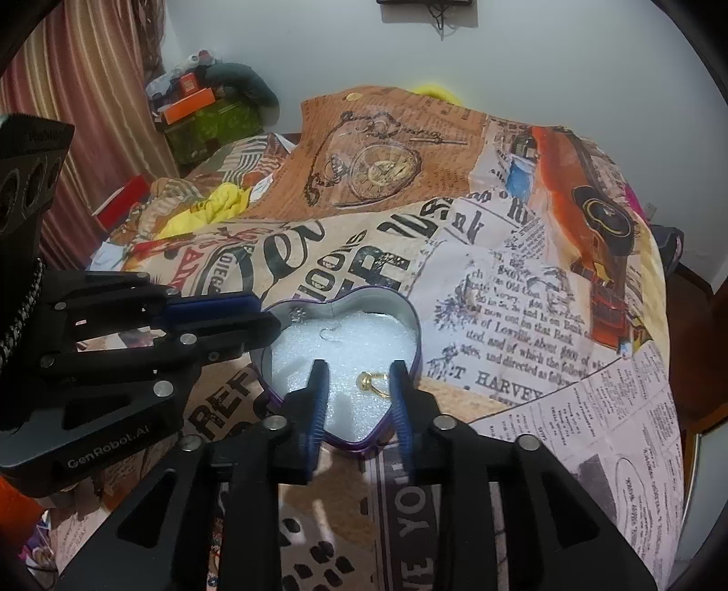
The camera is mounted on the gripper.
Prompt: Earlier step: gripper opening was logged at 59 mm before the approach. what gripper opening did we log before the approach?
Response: The gripper opening was logged at 59 mm.

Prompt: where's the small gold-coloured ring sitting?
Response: It's on the white padding inside the purple-rimmed container.

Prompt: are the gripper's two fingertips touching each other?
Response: No, there's a gap between them.

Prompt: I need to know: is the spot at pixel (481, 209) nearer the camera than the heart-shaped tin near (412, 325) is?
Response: no

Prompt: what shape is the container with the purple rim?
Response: Heart-shaped.

